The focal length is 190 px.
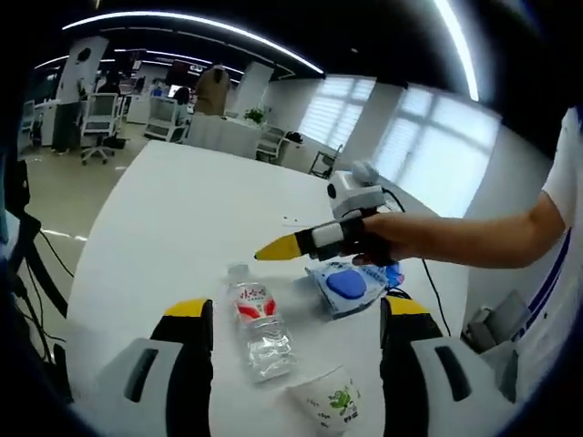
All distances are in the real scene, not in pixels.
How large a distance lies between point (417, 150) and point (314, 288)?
111.08 inches

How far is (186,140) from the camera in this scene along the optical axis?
850 millimetres

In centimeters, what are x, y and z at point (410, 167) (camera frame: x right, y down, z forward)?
(165.8, -70.9, 237.9)

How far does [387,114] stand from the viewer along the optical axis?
8.684 feet

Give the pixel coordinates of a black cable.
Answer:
[427,272]

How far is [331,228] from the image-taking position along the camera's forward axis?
214 millimetres

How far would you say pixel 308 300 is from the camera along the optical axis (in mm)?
312

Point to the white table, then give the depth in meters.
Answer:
[182, 218], 0.348 meters

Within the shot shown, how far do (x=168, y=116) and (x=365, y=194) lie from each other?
2.503 metres

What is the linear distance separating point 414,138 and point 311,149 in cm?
214.1

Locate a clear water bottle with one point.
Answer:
(260,330)

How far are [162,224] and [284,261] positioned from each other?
258mm

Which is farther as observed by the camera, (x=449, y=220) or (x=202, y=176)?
(x=202, y=176)

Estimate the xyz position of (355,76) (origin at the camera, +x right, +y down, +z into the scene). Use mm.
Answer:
(1270, -3017, 3160)

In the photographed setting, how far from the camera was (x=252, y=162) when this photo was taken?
949 mm

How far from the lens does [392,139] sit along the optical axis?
8.557 ft

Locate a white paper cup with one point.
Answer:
[328,401]

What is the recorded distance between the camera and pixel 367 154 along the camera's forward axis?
9.724ft

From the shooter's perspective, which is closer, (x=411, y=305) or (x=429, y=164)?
(x=411, y=305)

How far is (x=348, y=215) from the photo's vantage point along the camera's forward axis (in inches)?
9.37

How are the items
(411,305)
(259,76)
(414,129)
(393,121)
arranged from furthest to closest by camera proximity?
1. (259,76)
2. (393,121)
3. (414,129)
4. (411,305)
